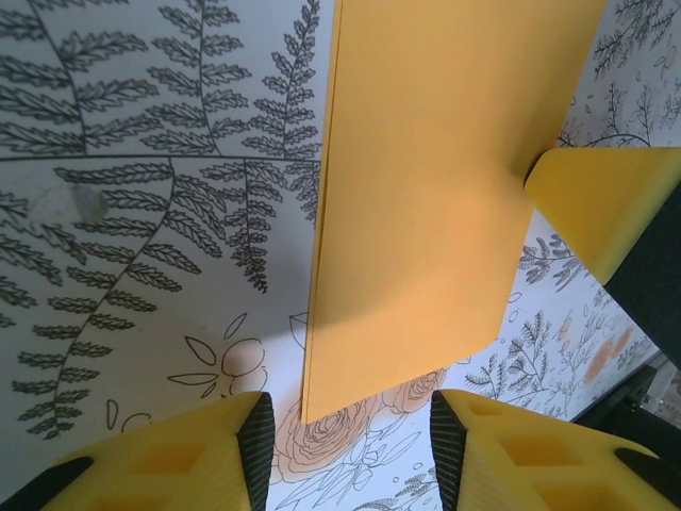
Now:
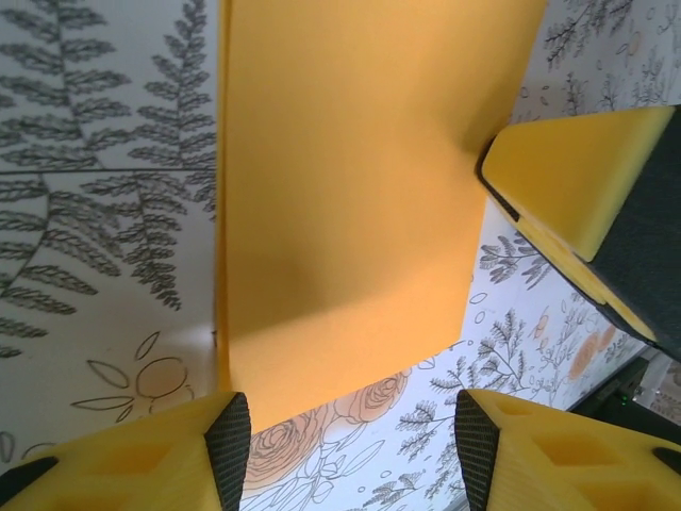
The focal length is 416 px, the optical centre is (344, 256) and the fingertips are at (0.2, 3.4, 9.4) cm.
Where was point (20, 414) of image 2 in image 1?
[126, 384]
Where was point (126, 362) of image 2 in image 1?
[216, 340]
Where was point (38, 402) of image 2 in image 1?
[141, 374]
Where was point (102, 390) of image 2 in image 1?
[194, 365]
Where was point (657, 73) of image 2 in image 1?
out of view
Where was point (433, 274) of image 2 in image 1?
[479, 271]
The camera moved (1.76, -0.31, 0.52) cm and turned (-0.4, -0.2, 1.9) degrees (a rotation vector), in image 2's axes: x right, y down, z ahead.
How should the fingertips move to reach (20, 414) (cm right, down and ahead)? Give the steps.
Same point in image 1: (126, 384)
Lens distortion: small
Without the rotation = (126, 384) rotated by (0.4, 0.2, -1.9) degrees = (133, 388)
Parallax in x = 133 − 20 = 113 px
Pixels from centre = 133 − 344 = -211 px
Depth = (focal length × move right − pixels from centre × move ahead) / parallax = (416 × 1.76 − (-211) × 0.52) / 113 = (732.16 − (-109.72)) / 113 = 841.88 / 113 = 7.5 cm
Right of the camera = (x − centre x) × depth / focal length = (20 − 344) × 7.5 / 416 = -5.8 cm
Down from the camera = (y − centre y) × depth / focal length = (414 − 256) × 7.5 / 416 = 2.8 cm
Offset = (right, down, depth) − fingertips = (-5.8, 2.8, 7.5) − (0.2, 3.4, 9.4) = (-6.0, -0.6, -1.9) cm
Between the fingers? no
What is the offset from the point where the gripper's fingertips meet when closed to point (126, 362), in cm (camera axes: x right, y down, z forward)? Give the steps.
Same point in image 1: (216, 340)
Lens distortion: small
Without the rotation = (216, 340) rotated by (0.4, 0.2, -1.9) degrees = (221, 341)
Parallax in x = 221 − 126 = 95 px
Pixels from centre = 221 − 344 = -123 px
Depth = (focal length × move right − pixels from centre × move ahead) / parallax = (416 × 1.76 − (-123) × 0.52) / 95 = (732.16 − (-63.96)) / 95 = 796.12 / 95 = 8.4 cm
Right of the camera = (x − centre x) × depth / focal length = (126 − 344) × 8.4 / 416 = -4.4 cm
Down from the camera = (y − centre y) × depth / focal length = (362 − 256) × 8.4 / 416 = 2.1 cm
Offset = (right, down, depth) − fingertips = (-4.4, 2.1, 8.4) − (0.2, 3.4, 9.4) = (-4.6, -1.3, -1.0) cm
Between the fingers? maybe
